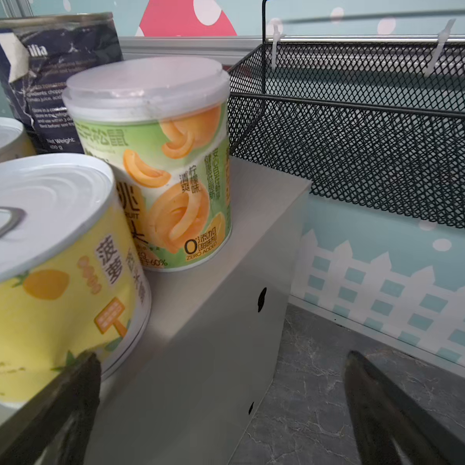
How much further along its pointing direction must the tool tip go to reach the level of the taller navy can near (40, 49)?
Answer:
3.7 inches from the fingertips.
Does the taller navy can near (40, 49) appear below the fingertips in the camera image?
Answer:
No.
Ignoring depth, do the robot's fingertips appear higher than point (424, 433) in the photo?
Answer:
Yes.
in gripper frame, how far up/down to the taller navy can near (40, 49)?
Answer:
The up/down move of the end effector in its own frame that lines it up with the taller navy can near (40, 49) is 4.0 inches up.
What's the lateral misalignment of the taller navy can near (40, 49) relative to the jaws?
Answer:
For the taller navy can near (40, 49): 3.5 inches to the left.
